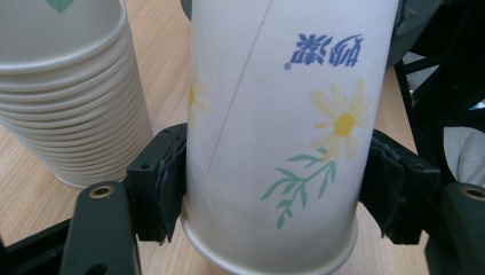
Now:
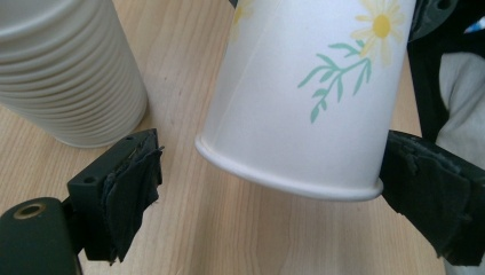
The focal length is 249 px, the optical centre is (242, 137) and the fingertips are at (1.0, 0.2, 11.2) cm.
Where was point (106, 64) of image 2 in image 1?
[118, 106]
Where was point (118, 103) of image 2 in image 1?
[123, 145]
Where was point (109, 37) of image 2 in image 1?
[123, 85]
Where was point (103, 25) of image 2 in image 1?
[119, 74]
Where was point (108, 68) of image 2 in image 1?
[119, 110]
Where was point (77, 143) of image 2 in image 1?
[74, 183]
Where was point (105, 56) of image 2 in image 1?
[118, 99]
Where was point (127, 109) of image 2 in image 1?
[131, 152]
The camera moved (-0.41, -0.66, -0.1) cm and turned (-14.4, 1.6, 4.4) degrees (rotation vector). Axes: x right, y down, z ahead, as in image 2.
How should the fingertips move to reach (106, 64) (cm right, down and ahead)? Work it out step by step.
Same point in image 1: (118, 106)
Lens distortion: small
Corrected for the turn = (118, 106) rotated by (14.4, -1.6, -4.4) degrees = (96, 49)
Parallax in y = 49 - 64 = -15 px
Pixels from centre = 49 - 137 = -88 px
Depth = (focal length * move down - pixels from centre * move ahead) / parallax = (249 * (-0.66) - (-88) * (-0.1)) / (-15) = (-164.34 - 8.8) / (-15) = -173.14 / (-15) = 11.5 cm
Right of the camera = (x - centre x) * depth / focal length = (106 - 242) * 11.5 / 249 = -6.3 cm
Down from the camera = (y - centre y) * depth / focal length = (64 - 137) * 11.5 / 249 = -3.4 cm
From the fingertips = (right, down, depth) - fingertips = (-6.3, -3.4, 11.5) - (1.0, 0.2, 11.2) = (-7.3, -3.6, 0.3) cm
Between the fingers? no
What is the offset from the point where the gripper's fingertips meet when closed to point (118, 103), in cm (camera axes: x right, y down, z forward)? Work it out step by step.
Same point in image 1: (123, 145)
Lens distortion: small
Corrected for the turn = (123, 145) rotated by (14.4, -1.6, -4.4) degrees = (110, 91)
Parallax in y = 91 - 103 = -12 px
Pixels from centre = 91 - 137 = -46 px
Depth = (focal length * move down - pixels from centre * move ahead) / parallax = (249 * (-0.66) - (-46) * (-0.1)) / (-12) = (-164.34 - 4.6) / (-12) = -168.94 / (-12) = 14.1 cm
Right of the camera = (x - centre x) * depth / focal length = (118 - 242) * 14.1 / 249 = -7.0 cm
Down from the camera = (y - centre y) * depth / focal length = (103 - 137) * 14.1 / 249 = -1.9 cm
From the fingertips = (right, down, depth) - fingertips = (-7.0, -1.9, 14.1) - (1.0, 0.2, 11.2) = (-8.0, -2.1, 2.9) cm
Between the fingers? no
